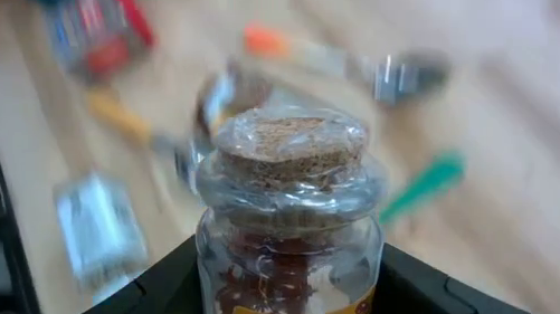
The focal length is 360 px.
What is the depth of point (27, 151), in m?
0.36
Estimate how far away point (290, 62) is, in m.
0.30
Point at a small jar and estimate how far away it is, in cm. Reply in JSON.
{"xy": [290, 180], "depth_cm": 6.1}
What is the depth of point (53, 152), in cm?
34.8
